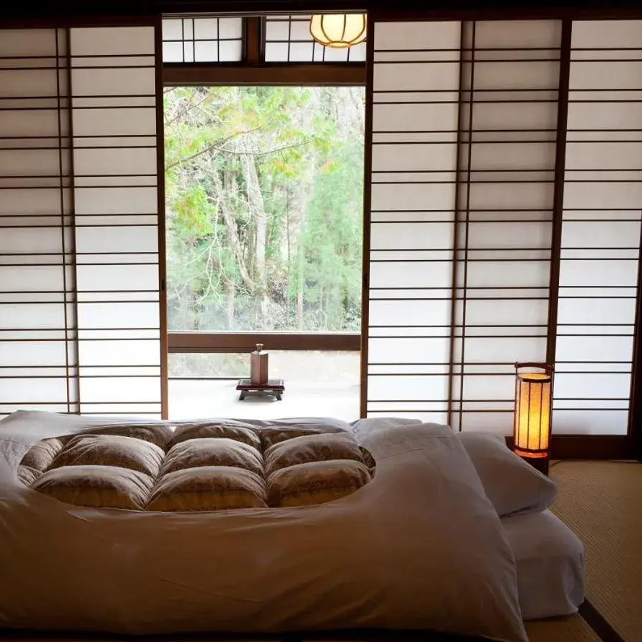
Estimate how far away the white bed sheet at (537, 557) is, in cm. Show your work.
Opposite edges: (538, 511), (559, 616)
Physical span ~ 35.3 cm
Span in the image = sqrt((559 - 538)**2 + (616 - 511)**2) = 107 px
Focal length ~ 810 px
Depth = focal length * physical span / span in the image = 810 * 35.3 / 107 = 267.2 cm
